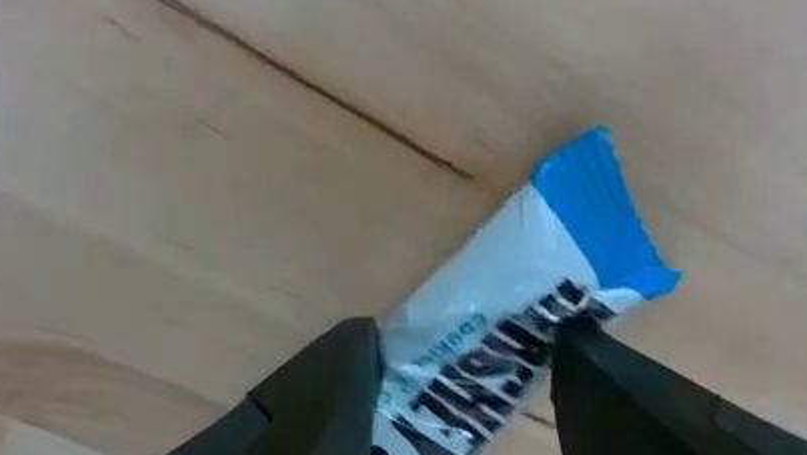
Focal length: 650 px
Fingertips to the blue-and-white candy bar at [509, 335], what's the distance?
Looks like 1.2 centimetres.
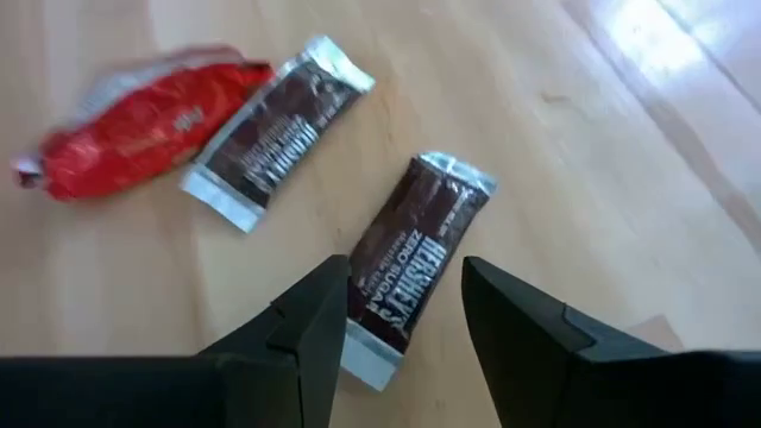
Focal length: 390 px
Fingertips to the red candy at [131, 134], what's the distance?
Looks like 10.6 centimetres.
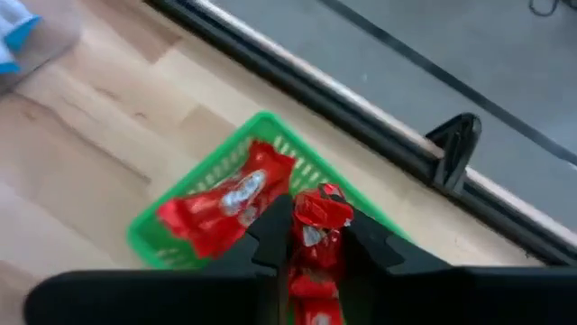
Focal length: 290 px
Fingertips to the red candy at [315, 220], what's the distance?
Looks like 2.5 centimetres.
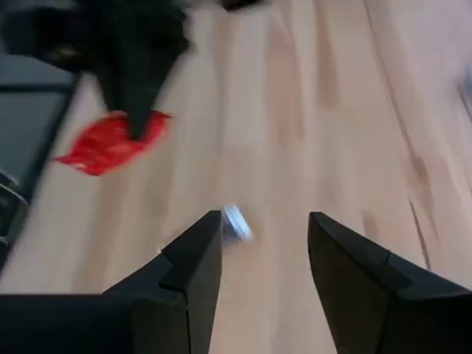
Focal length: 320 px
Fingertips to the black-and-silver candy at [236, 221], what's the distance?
Looks like 17.2 centimetres.
